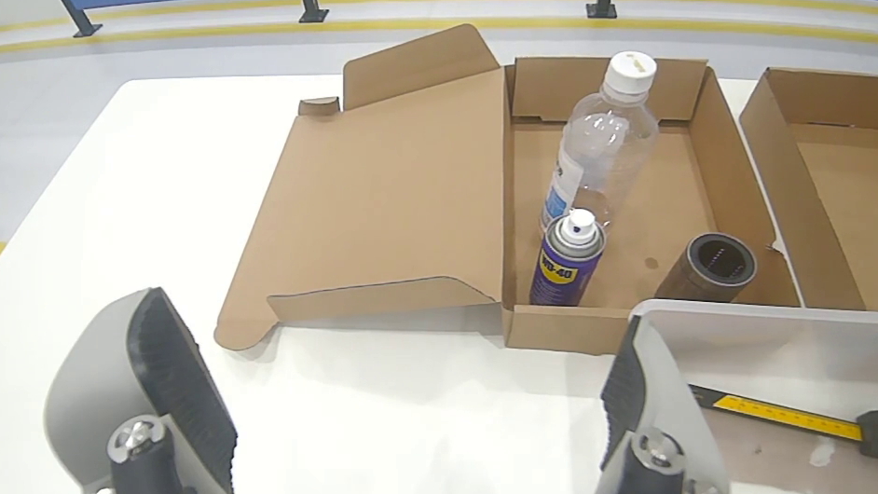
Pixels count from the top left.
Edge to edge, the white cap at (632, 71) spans 1.2 inches.
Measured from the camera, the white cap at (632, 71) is 11.0 inches away.
